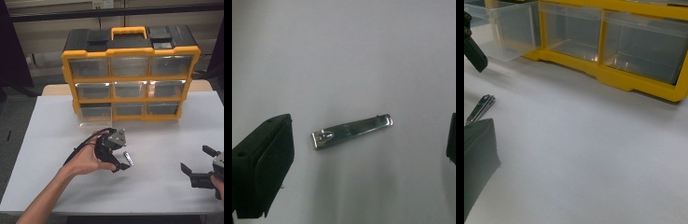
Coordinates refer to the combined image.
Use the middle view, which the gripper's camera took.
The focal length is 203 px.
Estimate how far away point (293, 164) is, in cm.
14.0
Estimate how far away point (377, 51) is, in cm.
17.2
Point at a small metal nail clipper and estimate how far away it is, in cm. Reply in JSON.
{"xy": [351, 131], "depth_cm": 14.2}
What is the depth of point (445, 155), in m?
0.14
